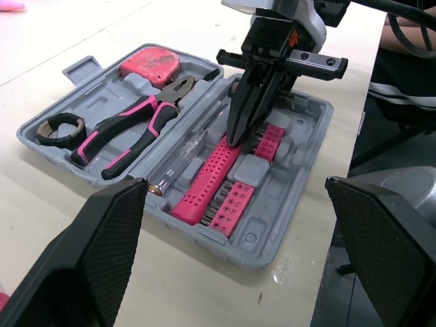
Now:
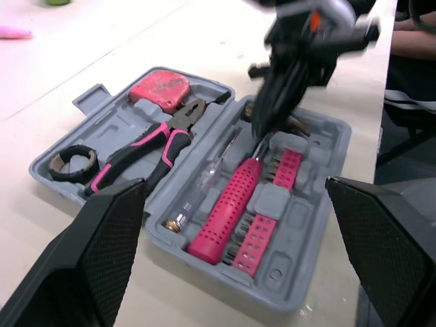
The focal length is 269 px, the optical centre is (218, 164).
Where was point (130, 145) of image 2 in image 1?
[118, 115]
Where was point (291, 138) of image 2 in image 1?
[274, 115]
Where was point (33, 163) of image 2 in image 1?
[21, 127]
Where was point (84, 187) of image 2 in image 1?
[70, 152]
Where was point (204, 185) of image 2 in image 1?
[187, 154]
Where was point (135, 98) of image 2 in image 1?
[126, 72]
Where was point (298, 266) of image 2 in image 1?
[272, 230]
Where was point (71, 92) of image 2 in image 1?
[63, 65]
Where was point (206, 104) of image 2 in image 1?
[195, 81]
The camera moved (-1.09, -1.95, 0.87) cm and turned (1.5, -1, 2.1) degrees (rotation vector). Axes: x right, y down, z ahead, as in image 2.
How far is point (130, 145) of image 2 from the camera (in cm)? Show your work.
Match in image 1: (118, 115)
Lens distortion: small
With the camera's turn undone = (118, 115) rotated by (-1.5, 1, -2.1) degrees = (122, 126)
Parallax in y = 126 - 145 = -19 px
Pixels from centre = 126 - 164 = -38 px
Depth = (focal length * move down - pixels from centre * move ahead) / parallax = (269 * (-1.95) - (-38) * 0.87) / (-19) = (-524.55 - (-33.06)) / (-19) = -491.49 / (-19) = 25.9 cm
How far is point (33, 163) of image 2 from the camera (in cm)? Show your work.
Match in image 1: (21, 127)
Lens distortion: small
With the camera's turn undone = (21, 127) rotated by (-1.5, 1, -2.1) degrees = (28, 142)
Parallax in y = 142 - 163 = -21 px
Pixels from centre = 142 - 164 = -22 px
Depth = (focal length * move down - pixels from centre * move ahead) / parallax = (269 * (-1.95) - (-22) * 0.87) / (-21) = (-524.55 - (-19.14)) / (-21) = -505.41 / (-21) = 24.1 cm
